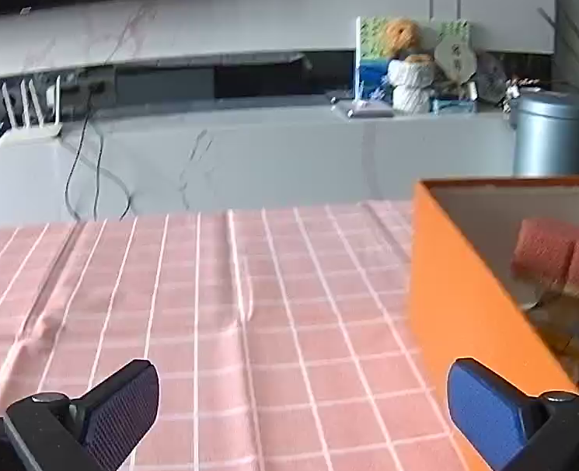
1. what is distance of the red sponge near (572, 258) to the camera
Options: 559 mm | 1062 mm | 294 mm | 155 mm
294 mm
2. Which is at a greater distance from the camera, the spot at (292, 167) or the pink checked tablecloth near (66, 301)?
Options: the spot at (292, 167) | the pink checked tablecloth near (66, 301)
the spot at (292, 167)
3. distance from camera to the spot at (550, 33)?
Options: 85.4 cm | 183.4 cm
183.4 cm
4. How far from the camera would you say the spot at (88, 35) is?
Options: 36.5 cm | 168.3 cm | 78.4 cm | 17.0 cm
168.3 cm
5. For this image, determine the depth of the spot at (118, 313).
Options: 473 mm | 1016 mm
473 mm
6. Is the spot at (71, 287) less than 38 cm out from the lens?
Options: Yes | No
No
